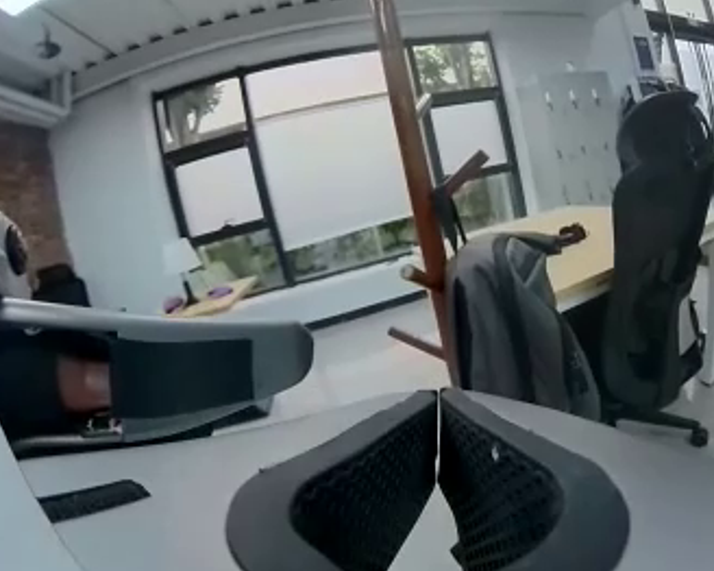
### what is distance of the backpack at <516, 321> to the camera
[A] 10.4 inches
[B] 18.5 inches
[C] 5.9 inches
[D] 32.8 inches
[A] 10.4 inches

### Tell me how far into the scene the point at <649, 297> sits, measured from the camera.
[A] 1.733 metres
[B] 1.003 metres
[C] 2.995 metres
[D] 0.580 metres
[D] 0.580 metres

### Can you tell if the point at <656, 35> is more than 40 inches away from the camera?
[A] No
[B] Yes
[B] Yes

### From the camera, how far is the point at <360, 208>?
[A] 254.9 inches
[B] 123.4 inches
[B] 123.4 inches

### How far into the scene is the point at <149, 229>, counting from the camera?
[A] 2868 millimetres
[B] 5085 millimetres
[A] 2868 millimetres

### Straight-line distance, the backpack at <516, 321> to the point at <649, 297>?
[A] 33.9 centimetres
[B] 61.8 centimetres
[B] 61.8 centimetres

